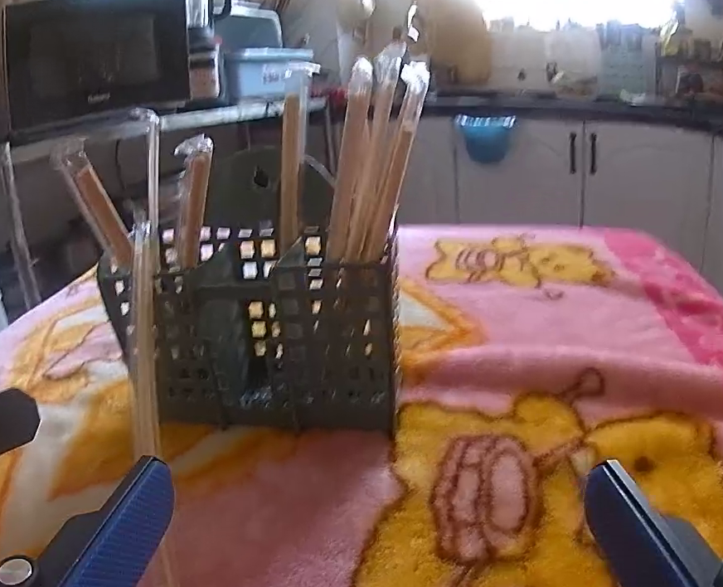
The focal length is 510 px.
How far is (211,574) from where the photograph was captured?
19.8 centimetres

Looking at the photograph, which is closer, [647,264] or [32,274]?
[647,264]

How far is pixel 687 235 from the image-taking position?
1.317 meters

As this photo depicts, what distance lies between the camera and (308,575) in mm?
197

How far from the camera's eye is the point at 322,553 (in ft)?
0.684

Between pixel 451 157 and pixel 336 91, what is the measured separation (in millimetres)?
453

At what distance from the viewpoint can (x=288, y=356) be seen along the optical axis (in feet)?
0.922

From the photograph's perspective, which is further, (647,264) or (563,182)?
(563,182)

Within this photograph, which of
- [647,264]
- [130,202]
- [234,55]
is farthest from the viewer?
[234,55]

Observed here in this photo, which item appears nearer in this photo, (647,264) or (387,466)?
(387,466)

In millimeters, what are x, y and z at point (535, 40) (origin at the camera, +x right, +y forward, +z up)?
(695, 1811, 1046)

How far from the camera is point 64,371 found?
1.287 ft

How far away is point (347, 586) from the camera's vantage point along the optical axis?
190 mm

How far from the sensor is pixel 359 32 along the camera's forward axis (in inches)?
77.98

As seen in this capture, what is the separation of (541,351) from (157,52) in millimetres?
937

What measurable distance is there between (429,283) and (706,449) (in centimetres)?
32.0

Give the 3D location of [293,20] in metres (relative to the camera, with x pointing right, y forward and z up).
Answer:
(-0.281, 1.852, 1.116)

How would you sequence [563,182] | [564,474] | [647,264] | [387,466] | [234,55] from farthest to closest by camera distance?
1. [563,182]
2. [234,55]
3. [647,264]
4. [387,466]
5. [564,474]

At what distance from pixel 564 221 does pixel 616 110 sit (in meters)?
0.390

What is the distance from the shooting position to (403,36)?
169.1cm

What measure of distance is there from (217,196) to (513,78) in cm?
191.4

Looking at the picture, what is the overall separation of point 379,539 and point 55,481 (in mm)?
202

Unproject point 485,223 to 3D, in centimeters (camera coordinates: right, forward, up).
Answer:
(39.9, 160.5, 22.9)
